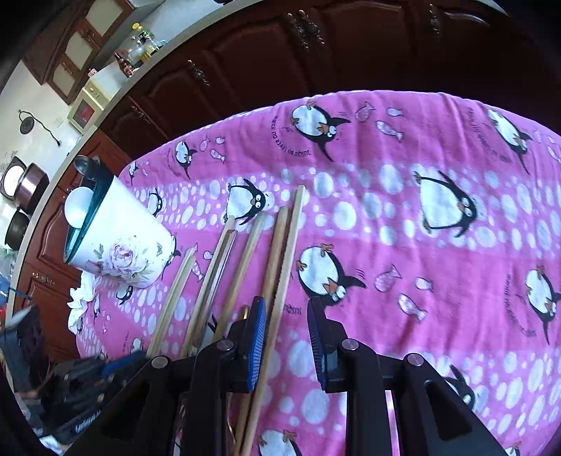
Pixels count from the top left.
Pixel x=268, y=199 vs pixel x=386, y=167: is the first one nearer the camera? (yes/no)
no
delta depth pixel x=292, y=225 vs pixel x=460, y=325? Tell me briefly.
My estimate is 0.084 meters.
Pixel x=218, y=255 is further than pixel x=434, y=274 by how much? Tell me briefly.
Close to 0.080 meters.
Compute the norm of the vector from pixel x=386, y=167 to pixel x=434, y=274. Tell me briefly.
My estimate is 0.092 meters.
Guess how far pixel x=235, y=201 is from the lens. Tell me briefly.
0.227 meters or so.
